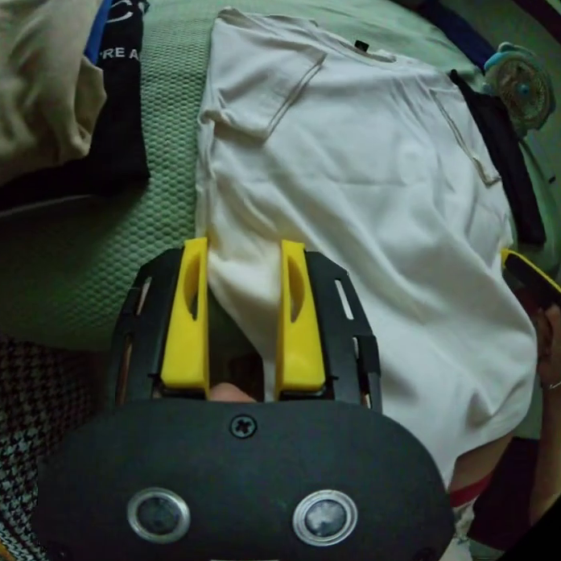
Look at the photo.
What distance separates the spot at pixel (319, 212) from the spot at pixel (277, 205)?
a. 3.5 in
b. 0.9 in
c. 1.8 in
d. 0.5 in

c. 1.8 in

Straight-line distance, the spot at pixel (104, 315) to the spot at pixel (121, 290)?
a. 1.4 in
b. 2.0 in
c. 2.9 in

a. 1.4 in

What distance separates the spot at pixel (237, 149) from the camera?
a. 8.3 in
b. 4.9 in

a. 8.3 in

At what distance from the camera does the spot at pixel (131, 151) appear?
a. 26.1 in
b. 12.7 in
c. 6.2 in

c. 6.2 in

